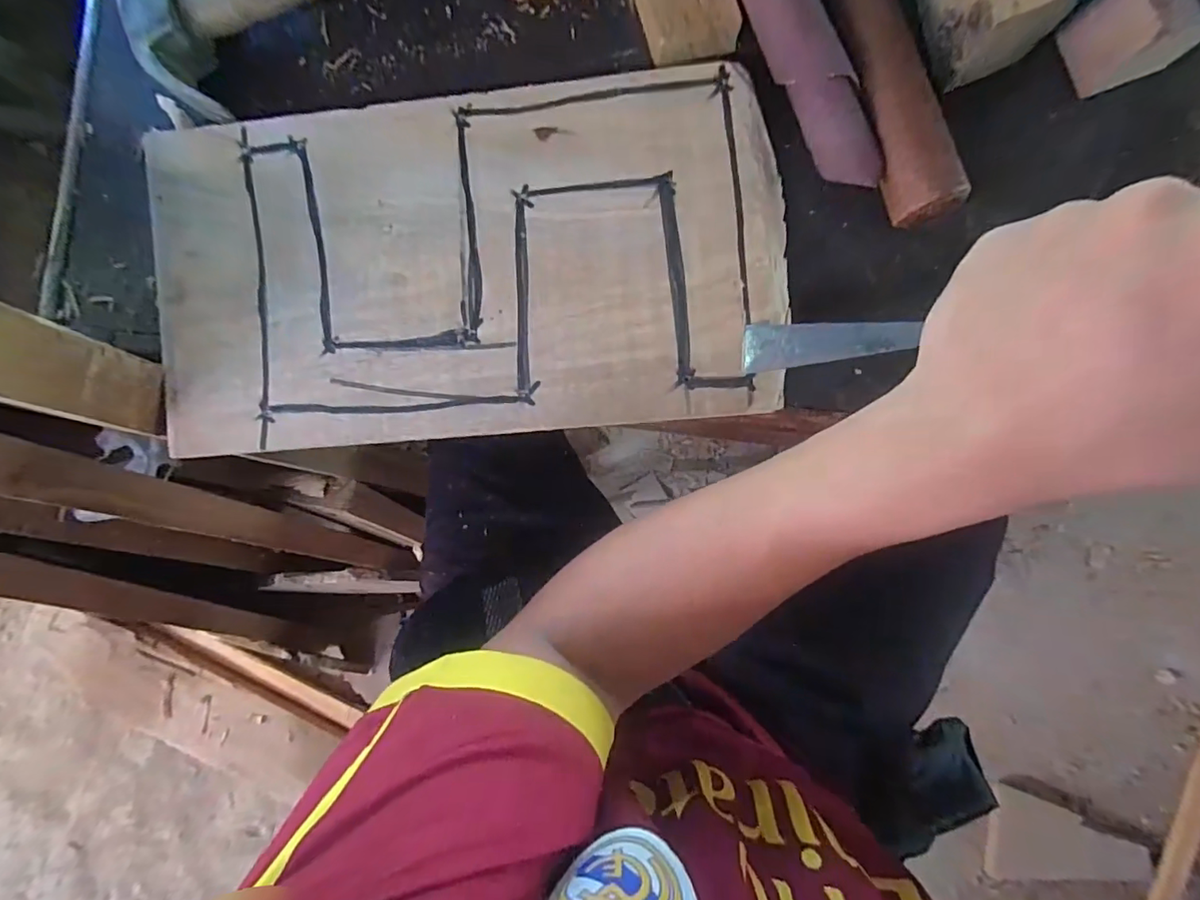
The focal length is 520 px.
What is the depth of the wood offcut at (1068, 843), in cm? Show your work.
Endpoints: (984, 853), (1150, 855)
True size: about 28.8 cm
Size in the image = sqrt((1150 - 984)^2 + (855 - 853)^2) = 166 px
Distance from the camera = focal length * true size / size in the image = 520 * 28.8 / 166 = 90.2 cm
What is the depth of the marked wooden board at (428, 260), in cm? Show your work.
Endpoints: (156, 285), (786, 234)
True size: about 32.9 cm
Size in the image = sqrt((786 - 156)^2 + (285 - 234)^2) = 632 px
Distance from the camera = focal length * true size / size in the image = 520 * 32.9 / 632 = 27.1 cm
